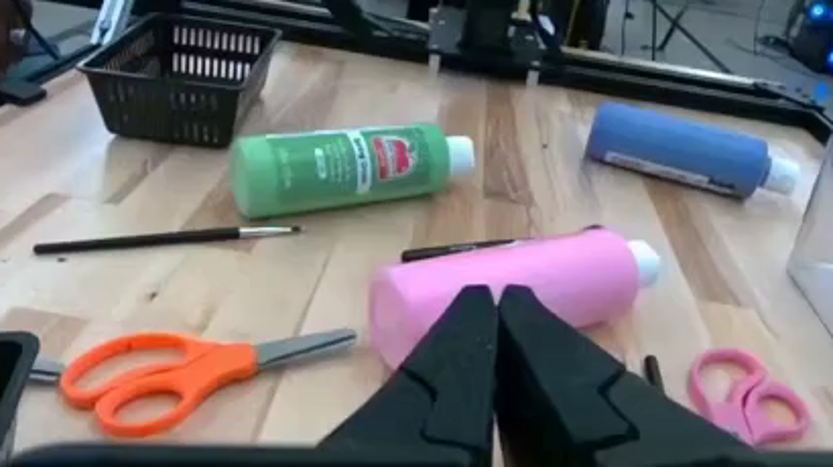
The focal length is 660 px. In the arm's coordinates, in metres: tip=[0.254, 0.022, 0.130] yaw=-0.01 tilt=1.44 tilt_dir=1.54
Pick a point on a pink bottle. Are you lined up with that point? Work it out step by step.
Pink bottle: at (584, 271)
Going straight down, the gripper lands: below the picture
Error right in the picture ≈ 0.083 m
Error up in the picture ≈ 0.190 m
Picture right, in the arm's axes = (cos(yaw), sin(yaw)) = (cos(-0.01), sin(-0.01)) = (1.000, -0.010)
Picture up, in the arm's axes = (-sin(yaw), cos(yaw)) = (0.010, 1.000)
Move = error right · picture right + error up · picture up = 0.083 · (1.000, -0.010) + 0.190 · (0.010, 1.000) = (0.085, 0.189) m
New position = tip + move = (0.254, 0.022) + (0.085, 0.189) = (0.339, 0.211) m
Distance to move = √(0.085² + 0.189²) = 0.207 m
Lined up (within 0.02 m)? 0.207 ≥ 0.02, so no
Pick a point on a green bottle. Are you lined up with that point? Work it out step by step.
Green bottle: at (322, 169)
Going straight down, the gripper lands: below the picture
Error right in the picture ≈ -0.061 m
Error up in the picture ≈ 0.271 m
Picture right, in the arm's axes = (cos(yaw), sin(yaw)) = (cos(-0.01), sin(-0.01)) = (1.000, -0.010)
Picture up, in the arm's axes = (-sin(yaw), cos(yaw)) = (0.010, 1.000)
Move = error right · picture right + error up · picture up = -0.061 · (1.000, -0.010) + 0.271 · (0.010, 1.000) = (-0.058, 0.272) m
New position = tip + move = (0.254, 0.022) + (-0.058, 0.272) = (0.196, 0.294) m
Distance to move = √((-0.058)² + 0.272²) = 0.278 m
Lined up (within 0.02 m)? 0.278 ≥ 0.02, so no
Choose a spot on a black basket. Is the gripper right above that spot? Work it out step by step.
Black basket: at (200, 96)
Going straight down, the gripper lands: below the picture
Error right in the picture ≈ -0.153 m
Error up in the picture ≈ 0.338 m
Picture right, in the arm's axes = (cos(yaw), sin(yaw)) = (cos(-0.01), sin(-0.01)) = (1.000, -0.010)
Picture up, in the arm's axes = (-sin(yaw), cos(yaw)) = (0.010, 1.000)
Move = error right · picture right + error up · picture up = -0.153 · (1.000, -0.010) + 0.338 · (0.010, 1.000) = (-0.150, 0.340) m
New position = tip + move = (0.254, 0.022) + (-0.150, 0.340) = (0.104, 0.362) m
Distance to move = √((-0.150)² + 0.340²) = 0.372 m
Lined up (within 0.02 m)? 0.372 ≥ 0.02, so no
